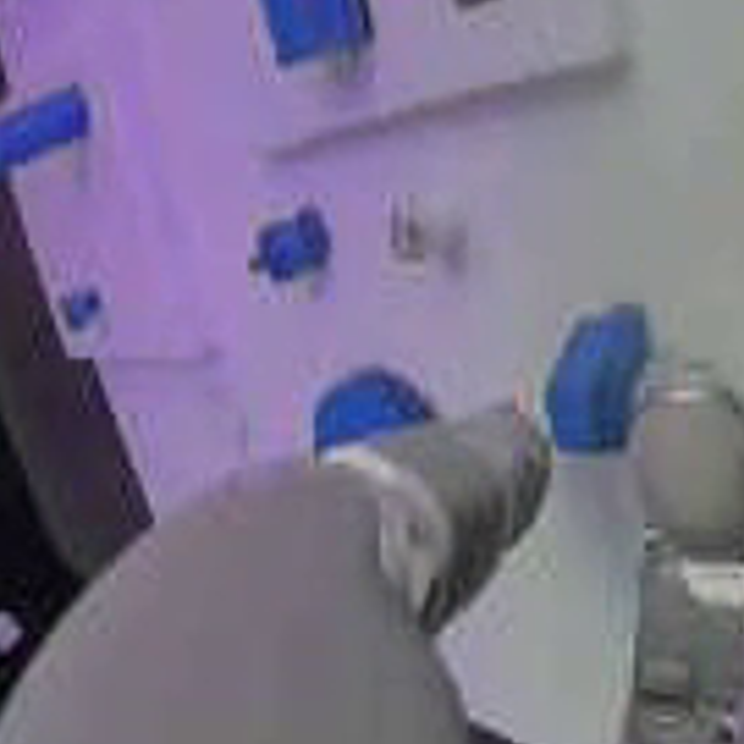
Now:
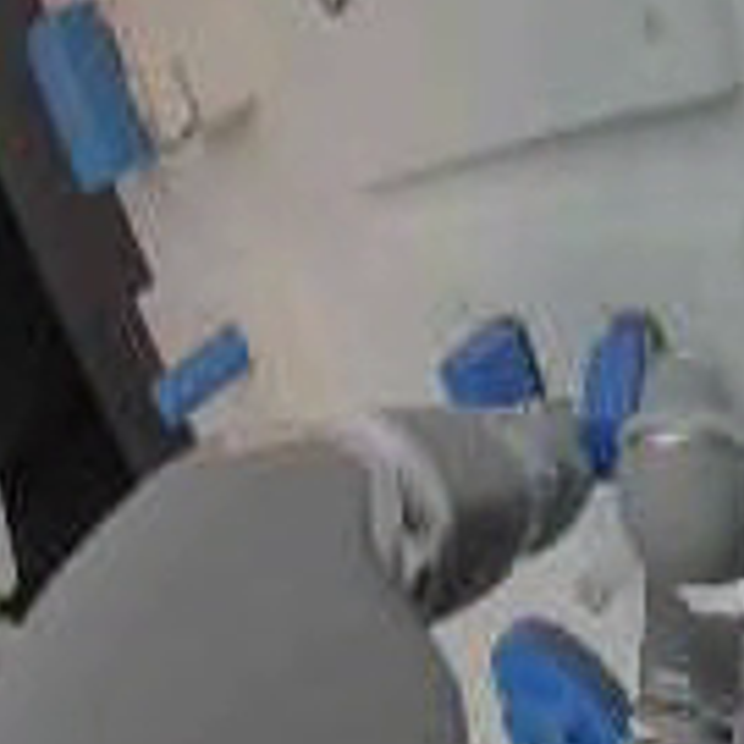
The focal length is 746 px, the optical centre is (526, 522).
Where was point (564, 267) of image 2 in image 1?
out of view
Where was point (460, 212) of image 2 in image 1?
out of view
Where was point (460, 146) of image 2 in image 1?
out of view
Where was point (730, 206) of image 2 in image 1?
out of view
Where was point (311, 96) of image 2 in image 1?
out of view
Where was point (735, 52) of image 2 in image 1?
out of view
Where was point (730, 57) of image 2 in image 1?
out of view
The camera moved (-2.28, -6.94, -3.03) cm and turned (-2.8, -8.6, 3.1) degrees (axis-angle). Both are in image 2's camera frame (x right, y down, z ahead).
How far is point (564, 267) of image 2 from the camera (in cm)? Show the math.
Match in image 1: out of view, so can't triangulate
Depth by eye ≈ 14.4 cm
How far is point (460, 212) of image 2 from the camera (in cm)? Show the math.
Match in image 1: out of view, so can't triangulate
Depth by eye ≈ 16.5 cm
